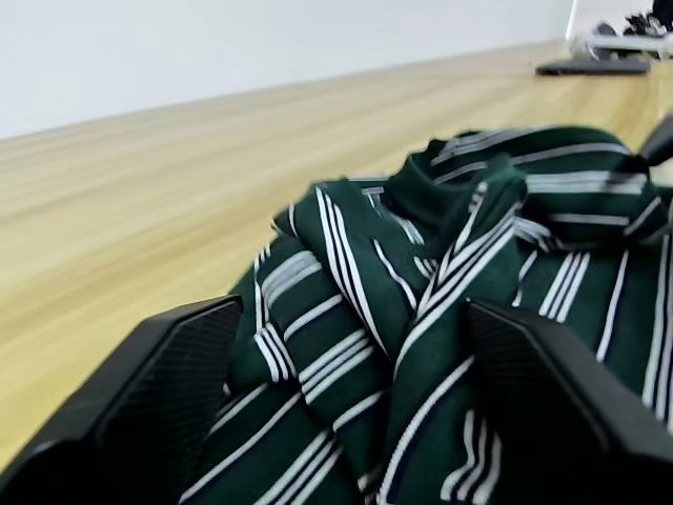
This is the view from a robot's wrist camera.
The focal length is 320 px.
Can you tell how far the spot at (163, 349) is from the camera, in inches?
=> Depth: 2.4 inches.
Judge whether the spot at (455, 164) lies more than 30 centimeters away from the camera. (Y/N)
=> N.
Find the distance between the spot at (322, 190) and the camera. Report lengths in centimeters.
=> Roughly 13.1 centimeters.
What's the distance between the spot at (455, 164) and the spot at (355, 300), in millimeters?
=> Approximately 122 millimeters.
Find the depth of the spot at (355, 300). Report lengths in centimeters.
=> Maybe 10.6 centimeters.
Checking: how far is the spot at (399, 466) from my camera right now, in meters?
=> The depth is 0.080 meters.
